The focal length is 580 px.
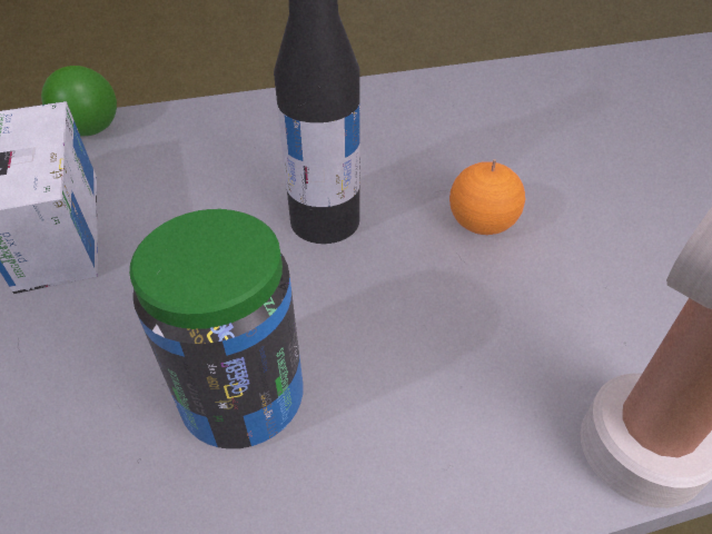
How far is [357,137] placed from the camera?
0.433 metres

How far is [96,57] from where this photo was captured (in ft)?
6.756

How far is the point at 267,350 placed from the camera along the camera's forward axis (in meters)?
0.301

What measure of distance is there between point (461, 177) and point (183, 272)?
0.865 feet

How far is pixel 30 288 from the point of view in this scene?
44.7 cm

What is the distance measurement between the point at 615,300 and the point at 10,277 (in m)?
0.453

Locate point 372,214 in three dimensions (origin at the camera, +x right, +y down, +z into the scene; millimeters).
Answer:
(14, -46, 511)

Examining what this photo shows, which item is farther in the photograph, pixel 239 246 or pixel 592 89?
pixel 592 89

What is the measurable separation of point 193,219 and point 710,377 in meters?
0.263

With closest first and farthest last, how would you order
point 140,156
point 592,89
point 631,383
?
1. point 631,383
2. point 140,156
3. point 592,89

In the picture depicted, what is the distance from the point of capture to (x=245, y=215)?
310 mm

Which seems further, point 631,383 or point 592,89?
point 592,89

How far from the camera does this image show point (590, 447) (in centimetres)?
34.2

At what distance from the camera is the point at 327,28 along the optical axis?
37.1 centimetres

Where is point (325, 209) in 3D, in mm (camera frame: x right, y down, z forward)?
(-24, -45, 458)

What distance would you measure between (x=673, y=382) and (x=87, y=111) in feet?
1.747

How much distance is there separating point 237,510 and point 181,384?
84mm

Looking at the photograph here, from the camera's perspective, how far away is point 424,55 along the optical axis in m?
2.074

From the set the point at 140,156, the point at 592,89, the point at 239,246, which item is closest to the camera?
the point at 239,246

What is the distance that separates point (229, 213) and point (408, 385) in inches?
6.61

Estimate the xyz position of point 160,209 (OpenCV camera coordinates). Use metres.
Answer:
(-0.172, -0.050, 0.516)

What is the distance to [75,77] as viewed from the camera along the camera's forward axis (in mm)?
550
